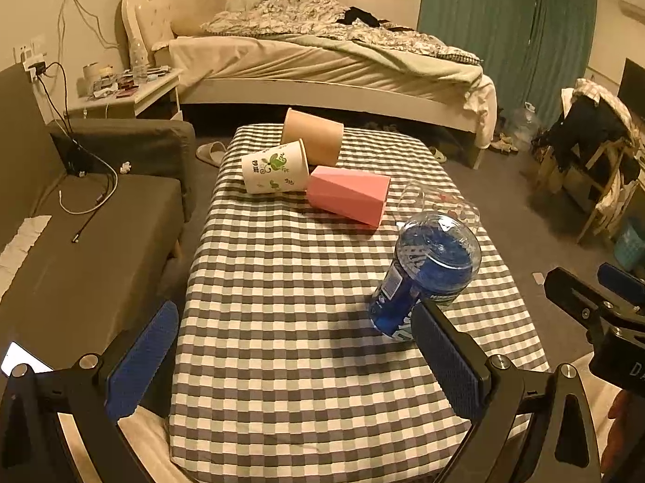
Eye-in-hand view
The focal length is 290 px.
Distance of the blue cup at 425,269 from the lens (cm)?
around 18.5 centimetres
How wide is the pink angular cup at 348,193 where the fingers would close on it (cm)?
around 5.6 centimetres
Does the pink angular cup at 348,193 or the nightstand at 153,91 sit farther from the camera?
the nightstand
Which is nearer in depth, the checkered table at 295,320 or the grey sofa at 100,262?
the checkered table
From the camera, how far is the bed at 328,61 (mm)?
around 1231 millimetres
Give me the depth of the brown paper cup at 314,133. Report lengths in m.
around 0.391 metres
